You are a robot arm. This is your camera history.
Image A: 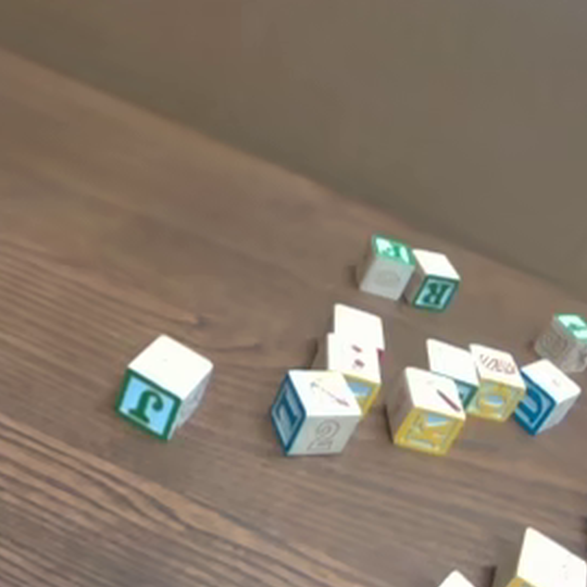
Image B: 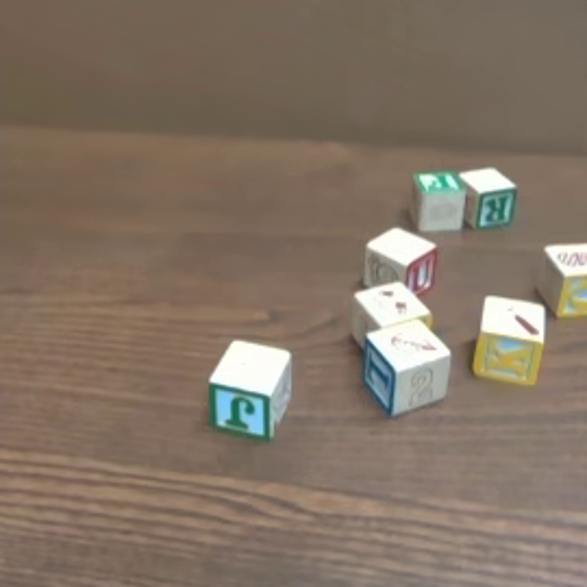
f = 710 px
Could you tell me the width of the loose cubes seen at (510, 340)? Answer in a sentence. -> The real-world width of the loose cubes seen at (510, 340) is close to 3 centimetres.
